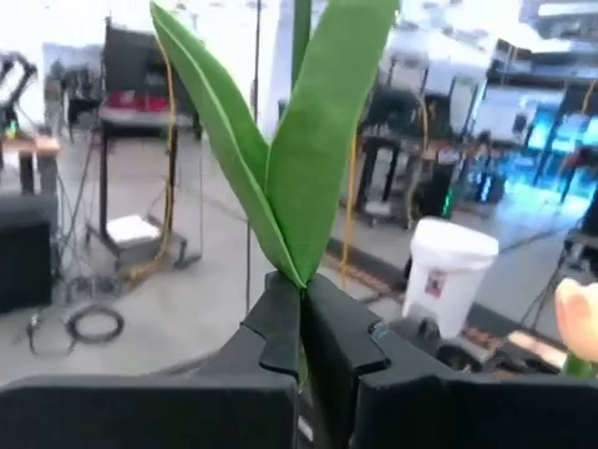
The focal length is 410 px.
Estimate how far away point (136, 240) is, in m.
2.69
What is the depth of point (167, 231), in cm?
277.4
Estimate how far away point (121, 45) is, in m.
2.40
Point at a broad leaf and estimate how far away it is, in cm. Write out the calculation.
Location: (310, 149)
Edge pixels: (282, 120), (350, 140)
Span in the image = √((350 − 282)² + (140 − 120)²) = 71 px
Physical span ≈ 1.7 cm
Distance from the camera = focal length × physical span ÷ span in the image = 410 × 1.7 ÷ 71 = 9.8 cm
